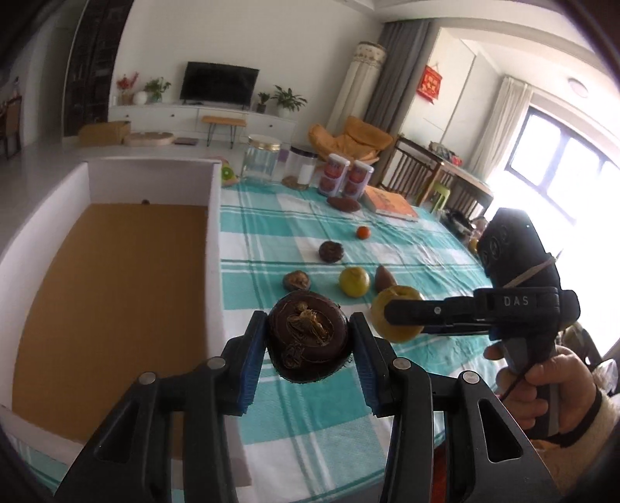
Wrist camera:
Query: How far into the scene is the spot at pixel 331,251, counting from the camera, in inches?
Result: 17
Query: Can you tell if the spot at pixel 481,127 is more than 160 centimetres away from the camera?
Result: yep
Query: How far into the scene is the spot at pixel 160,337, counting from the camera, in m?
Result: 0.23
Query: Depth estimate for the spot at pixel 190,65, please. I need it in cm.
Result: 179
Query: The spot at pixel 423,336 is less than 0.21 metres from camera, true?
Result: nope
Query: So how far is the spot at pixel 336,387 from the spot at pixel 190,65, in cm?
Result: 305
